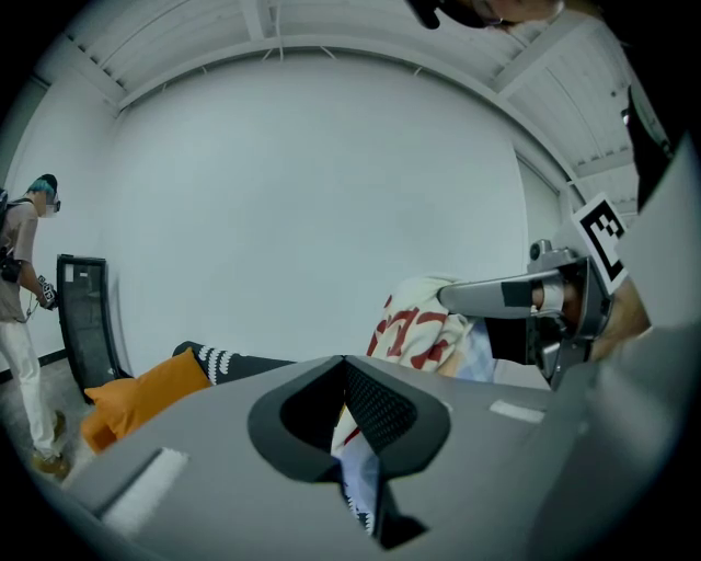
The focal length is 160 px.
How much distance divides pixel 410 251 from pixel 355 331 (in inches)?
18.02

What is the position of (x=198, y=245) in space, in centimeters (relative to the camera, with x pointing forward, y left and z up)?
(63.3, 74.0, 16.1)

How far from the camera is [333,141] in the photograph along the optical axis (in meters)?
0.700

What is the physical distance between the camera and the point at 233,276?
0.668 metres

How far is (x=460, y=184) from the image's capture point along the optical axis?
786 millimetres

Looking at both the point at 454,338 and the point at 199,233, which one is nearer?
the point at 454,338

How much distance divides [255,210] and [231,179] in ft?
0.789

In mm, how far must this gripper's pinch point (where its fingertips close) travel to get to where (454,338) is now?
72

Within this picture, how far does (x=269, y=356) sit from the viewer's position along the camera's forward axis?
68.8 centimetres

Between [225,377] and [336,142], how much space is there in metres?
1.253

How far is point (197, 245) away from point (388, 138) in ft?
3.721

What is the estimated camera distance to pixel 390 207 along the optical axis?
0.745m

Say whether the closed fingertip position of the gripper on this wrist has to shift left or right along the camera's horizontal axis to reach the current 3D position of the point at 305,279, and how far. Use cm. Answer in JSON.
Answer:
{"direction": "left", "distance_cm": 20.7}

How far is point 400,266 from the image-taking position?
756 mm

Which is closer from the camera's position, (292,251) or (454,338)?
(454,338)

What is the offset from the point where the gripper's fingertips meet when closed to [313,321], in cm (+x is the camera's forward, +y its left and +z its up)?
(60.7, 17.1, -13.8)

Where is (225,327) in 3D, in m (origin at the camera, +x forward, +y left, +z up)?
(0.663, 0.597, -0.231)

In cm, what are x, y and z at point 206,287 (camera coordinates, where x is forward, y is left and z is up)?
(64.7, 69.0, -4.2)

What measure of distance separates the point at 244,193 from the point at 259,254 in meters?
0.315

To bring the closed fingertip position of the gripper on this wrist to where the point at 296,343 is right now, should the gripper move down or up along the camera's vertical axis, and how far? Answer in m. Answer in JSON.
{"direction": "down", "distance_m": 0.243}

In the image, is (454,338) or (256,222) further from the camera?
(256,222)

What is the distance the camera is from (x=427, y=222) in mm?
768

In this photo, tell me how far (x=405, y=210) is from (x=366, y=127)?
20.83 inches

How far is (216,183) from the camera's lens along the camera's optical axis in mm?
632

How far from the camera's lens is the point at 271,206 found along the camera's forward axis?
0.681 meters
